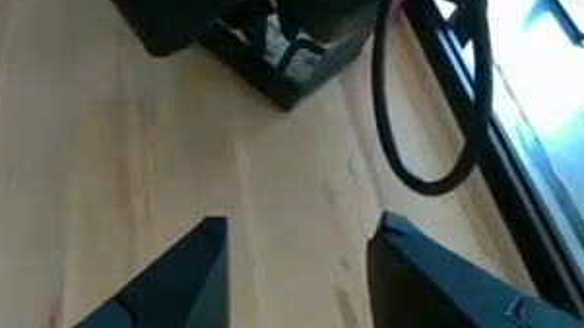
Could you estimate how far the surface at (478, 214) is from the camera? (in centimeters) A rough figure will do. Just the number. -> 41
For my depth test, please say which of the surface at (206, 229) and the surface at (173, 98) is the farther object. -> surface at (173, 98)
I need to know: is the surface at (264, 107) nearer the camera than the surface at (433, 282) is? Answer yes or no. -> No.
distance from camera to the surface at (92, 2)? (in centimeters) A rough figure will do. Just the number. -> 39
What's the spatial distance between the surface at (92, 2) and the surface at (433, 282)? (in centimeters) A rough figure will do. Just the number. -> 36
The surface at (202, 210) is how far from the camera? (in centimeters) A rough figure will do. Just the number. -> 32
